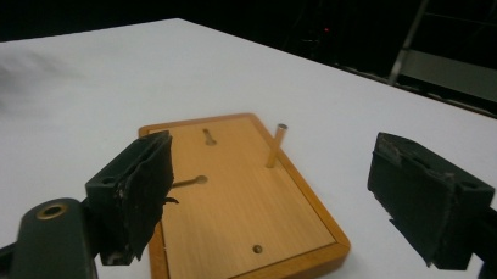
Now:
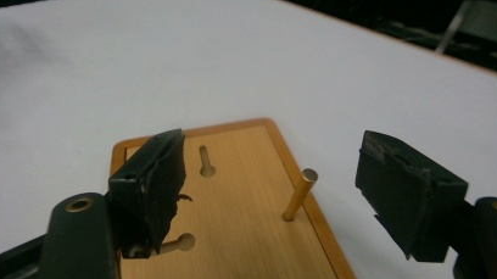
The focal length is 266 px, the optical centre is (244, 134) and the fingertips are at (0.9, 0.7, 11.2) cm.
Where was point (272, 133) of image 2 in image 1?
[254, 121]
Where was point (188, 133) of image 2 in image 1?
[193, 121]
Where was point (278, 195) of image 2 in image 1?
[262, 154]
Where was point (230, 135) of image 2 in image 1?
[224, 123]
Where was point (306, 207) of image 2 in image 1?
[281, 160]
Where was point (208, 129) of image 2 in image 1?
[207, 119]
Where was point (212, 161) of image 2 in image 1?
[213, 137]
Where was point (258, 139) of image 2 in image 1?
[245, 125]
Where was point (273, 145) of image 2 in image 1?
[256, 128]
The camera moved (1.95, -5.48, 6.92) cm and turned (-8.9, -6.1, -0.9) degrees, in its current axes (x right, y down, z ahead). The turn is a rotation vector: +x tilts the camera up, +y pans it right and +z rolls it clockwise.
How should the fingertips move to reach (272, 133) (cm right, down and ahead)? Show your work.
Match in image 1: (254, 121)
Lens distortion: small
With the camera's turn undone = (254, 121) rotated by (8.9, 6.1, 0.9) degrees = (284, 79)
Disparity in y = 79 − 133 = -54 px
Pixels from centre = 79 − 134 = -55 px
Depth = (focal length × move down − pixels from centre × move ahead) ÷ disparity = (266 × (-5.48) − (-55) × 6.92) ÷ (-54) = (-1457.68 − (-380.6)) ÷ (-54) = -1077.08 ÷ (-54) = 19.9 cm
Right of the camera = (x − centre x) × depth ÷ focal length = (272 − 244) × 19.9 ÷ 266 = 2.1 cm
Down from the camera = (y − centre y) × depth ÷ focal length = (133 − 134) × 19.9 ÷ 266 = -0.1 cm
From the fingertips = (right, down, depth) − fingertips = (2.1, -0.1, 19.9) − (0.9, 0.7, 11.2) = (1.2, -0.8, 8.7) cm
Between the fingers? no
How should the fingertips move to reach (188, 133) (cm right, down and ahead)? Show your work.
Match in image 1: (193, 121)
Lens distortion: small
With the camera's turn undone = (193, 121) rotated by (8.9, 6.1, 0.9) degrees = (222, 79)
Disparity in y = 79 − 133 = -54 px
Pixels from centre = 79 − 134 = -55 px
Depth = (focal length × move down − pixels from centre × move ahead) ÷ disparity = (266 × (-5.48) − (-55) × 6.92) ÷ (-54) = (-1457.68 − (-380.6)) ÷ (-54) = -1077.08 ÷ (-54) = 19.9 cm
Right of the camera = (x − centre x) × depth ÷ focal length = (188 − 244) × 19.9 ÷ 266 = -4.2 cm
Down from the camera = (y − centre y) × depth ÷ focal length = (133 − 134) × 19.9 ÷ 266 = -0.1 cm
From the fingertips = (right, down, depth) − fingertips = (-4.2, -0.1, 19.9) − (0.9, 0.7, 11.2) = (-5.1, -0.8, 8.7) cm
Between the fingers? no
